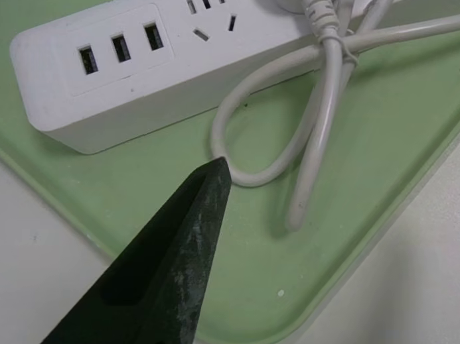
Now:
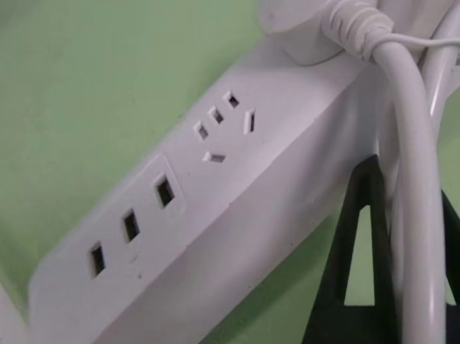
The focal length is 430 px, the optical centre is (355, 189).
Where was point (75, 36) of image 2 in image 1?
out of view
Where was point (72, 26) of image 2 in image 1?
out of view
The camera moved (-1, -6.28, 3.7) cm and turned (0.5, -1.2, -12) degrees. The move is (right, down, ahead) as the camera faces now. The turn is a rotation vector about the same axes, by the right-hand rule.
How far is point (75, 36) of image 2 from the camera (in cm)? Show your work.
Same point in image 1: out of view, so can't triangulate
Estimated depth: about 18.1 cm
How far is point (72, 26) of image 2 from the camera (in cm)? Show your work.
Same point in image 1: out of view, so can't triangulate
Estimated depth: about 18.2 cm
